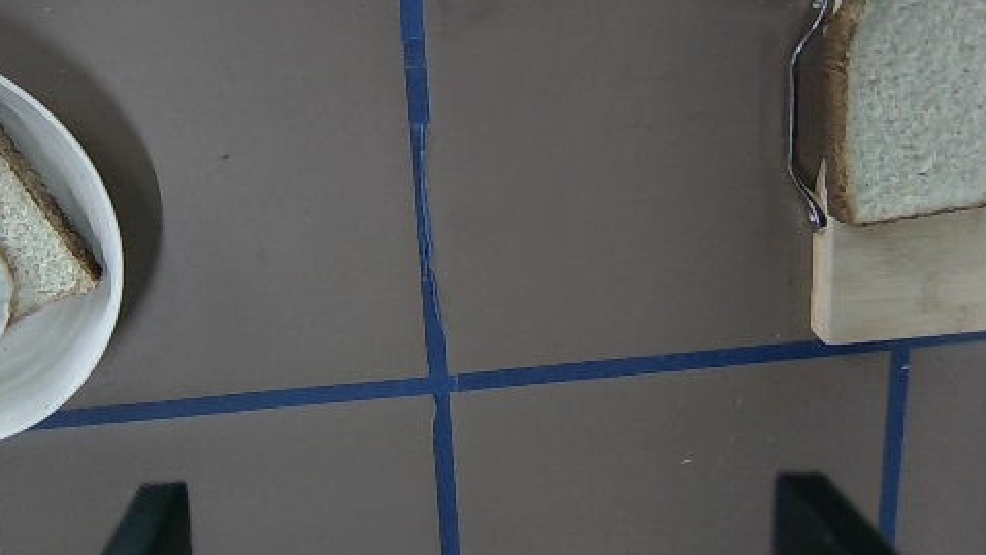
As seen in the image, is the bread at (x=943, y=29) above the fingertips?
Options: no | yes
yes
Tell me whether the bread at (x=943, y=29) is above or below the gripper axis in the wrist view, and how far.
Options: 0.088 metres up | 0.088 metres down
0.088 metres up
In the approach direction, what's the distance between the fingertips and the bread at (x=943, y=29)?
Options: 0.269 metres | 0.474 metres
0.269 metres
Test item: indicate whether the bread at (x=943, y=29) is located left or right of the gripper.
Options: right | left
right
